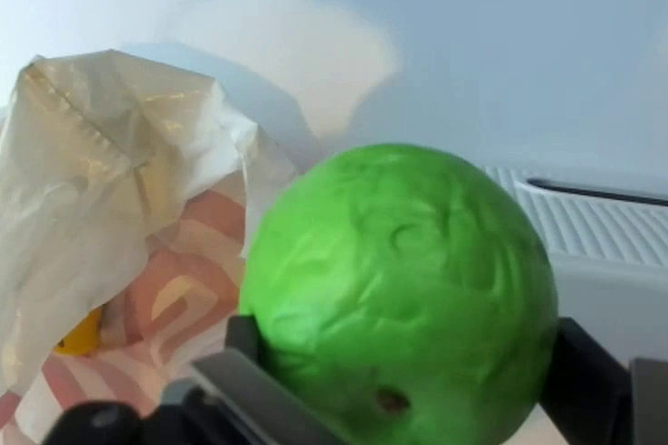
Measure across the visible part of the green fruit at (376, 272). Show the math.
Actual size ≈ 7.1 cm
Edges: (287, 191), (529, 411)
Apparent size = √((529 - 287)² + (411 - 191)²) = 327 px
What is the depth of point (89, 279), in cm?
35.0
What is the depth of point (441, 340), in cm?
12.7
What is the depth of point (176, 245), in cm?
42.4
